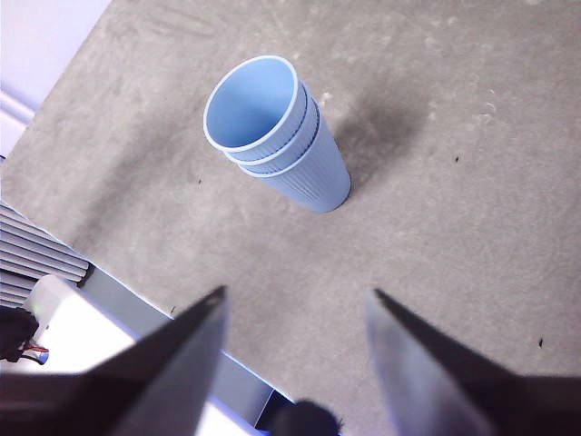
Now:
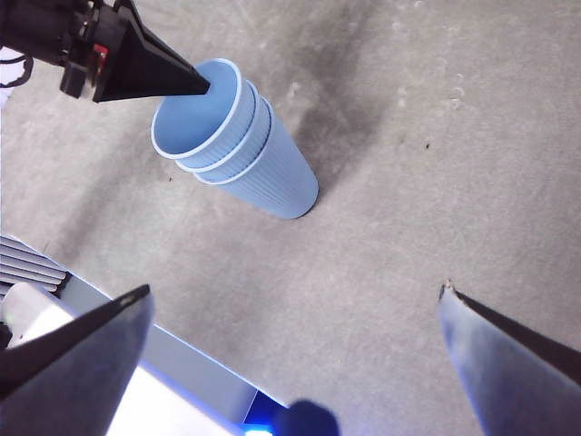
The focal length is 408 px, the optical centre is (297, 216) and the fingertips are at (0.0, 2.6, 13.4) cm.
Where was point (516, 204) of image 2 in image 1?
[545, 220]
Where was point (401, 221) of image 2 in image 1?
[428, 231]
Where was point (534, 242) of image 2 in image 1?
[562, 258]
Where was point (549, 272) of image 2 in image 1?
[577, 288]
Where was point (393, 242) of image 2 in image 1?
[419, 253]
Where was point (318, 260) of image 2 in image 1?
[342, 266]
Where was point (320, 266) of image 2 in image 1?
[344, 273]
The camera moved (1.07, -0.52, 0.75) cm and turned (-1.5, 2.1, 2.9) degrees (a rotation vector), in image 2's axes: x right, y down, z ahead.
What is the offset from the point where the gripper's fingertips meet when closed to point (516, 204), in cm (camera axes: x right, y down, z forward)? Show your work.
Same point in image 1: (545, 220)
Lens distortion: small
Without the rotation = (545, 220) rotated by (1.5, -2.1, -2.9) degrees = (525, 197)
Parallax in x = 525 - 516 = 9 px, too small to triangulate
Depth by eye ≈ 31.9 cm
Right of the camera ≈ 16.9 cm
Down from the camera ≈ -0.9 cm
Offset = (right, down, depth) - fingertips = (16.9, -0.9, 31.9) - (0.0, 2.6, 13.4) = (16.9, -3.5, 18.5) cm
Between the fingers? no
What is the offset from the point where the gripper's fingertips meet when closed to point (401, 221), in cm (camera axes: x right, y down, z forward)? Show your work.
Same point in image 1: (428, 231)
Lens distortion: small, but the point shifts too little to triangulate reliably
Depth by eye ≈ 35.5 cm
Right of the camera = (x - centre x) * depth / focal length = (401 - 297) * 35.5 / 408 = 9.0 cm
Down from the camera = (y - centre y) * depth / focal length = (221 - 216) * 35.5 / 408 = 0.4 cm
Offset = (right, down, depth) - fingertips = (9.0, 0.4, 35.5) - (0.0, 2.6, 13.4) = (9.0, -2.2, 22.1) cm
Between the fingers? no
